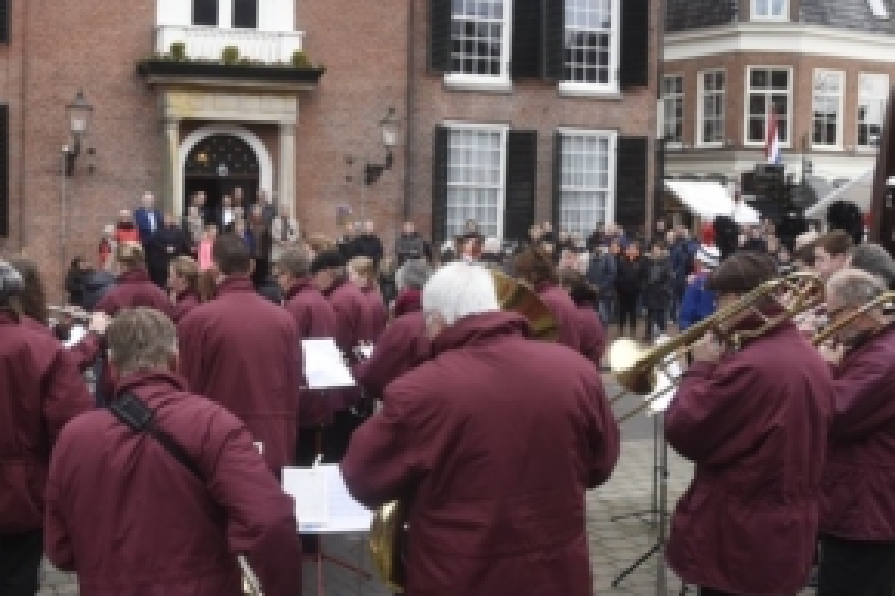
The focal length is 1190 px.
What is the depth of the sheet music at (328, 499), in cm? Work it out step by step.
Endpoints: (283, 469), (370, 529)
True span ≈ 43.8 cm
Span in the image = √((370 − 283)² + (529 − 469)²) = 106 px
Depth = focal length × true span / span in the image = 1190 × 43.8 / 106 = 491.7 cm
